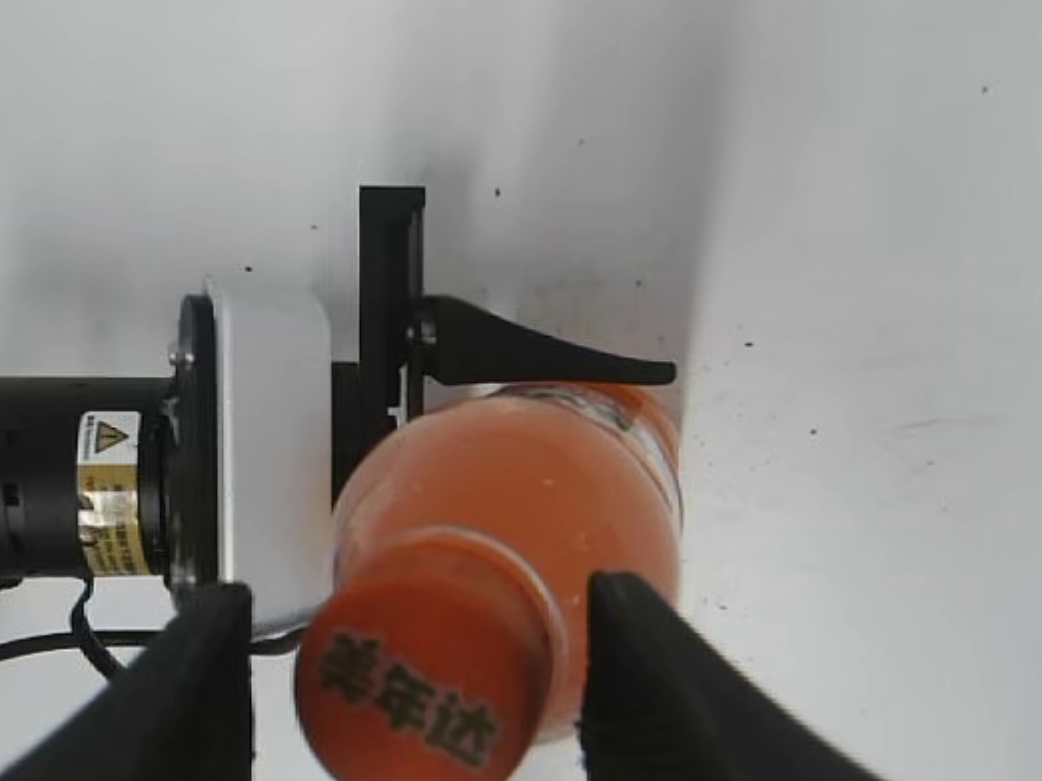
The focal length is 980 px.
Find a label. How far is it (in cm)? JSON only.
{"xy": [108, 450], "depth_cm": 24.8}
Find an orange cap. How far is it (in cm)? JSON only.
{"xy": [422, 664], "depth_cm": 10.9}
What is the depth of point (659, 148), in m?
0.320
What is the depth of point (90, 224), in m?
0.377
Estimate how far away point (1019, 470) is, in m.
0.304
